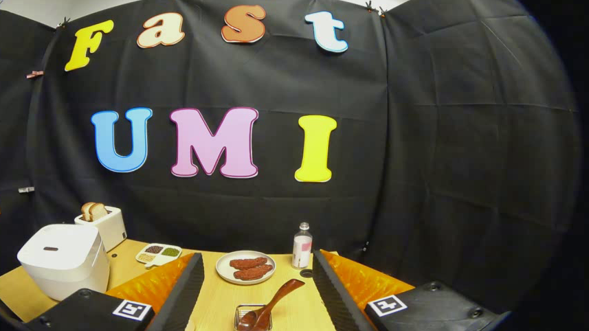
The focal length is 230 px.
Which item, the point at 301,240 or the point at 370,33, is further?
the point at 370,33

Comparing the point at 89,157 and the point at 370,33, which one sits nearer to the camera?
the point at 89,157

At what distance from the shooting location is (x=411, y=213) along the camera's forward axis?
81.5 cm

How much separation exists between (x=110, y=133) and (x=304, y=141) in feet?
2.814

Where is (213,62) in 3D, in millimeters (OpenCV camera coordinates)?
(-319, -489, 773)

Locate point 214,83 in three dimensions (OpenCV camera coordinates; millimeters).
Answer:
(-311, -377, 787)

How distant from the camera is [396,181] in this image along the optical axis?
91.5 centimetres

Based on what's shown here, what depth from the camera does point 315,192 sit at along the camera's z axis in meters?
0.921

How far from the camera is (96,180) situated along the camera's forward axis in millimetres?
701

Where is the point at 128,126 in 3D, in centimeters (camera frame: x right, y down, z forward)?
(-69.7, -18.6, 72.9)

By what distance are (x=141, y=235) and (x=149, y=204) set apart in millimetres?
195

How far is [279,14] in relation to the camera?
811 millimetres

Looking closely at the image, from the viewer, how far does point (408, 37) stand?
0.804m

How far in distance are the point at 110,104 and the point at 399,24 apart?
151.2cm

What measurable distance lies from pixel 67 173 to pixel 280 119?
1063mm

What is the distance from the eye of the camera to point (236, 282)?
0.572 m

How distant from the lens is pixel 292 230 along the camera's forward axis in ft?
3.027

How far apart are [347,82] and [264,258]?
87.9 cm

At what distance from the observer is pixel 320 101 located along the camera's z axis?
0.883 m

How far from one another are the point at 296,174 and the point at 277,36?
2.274 feet
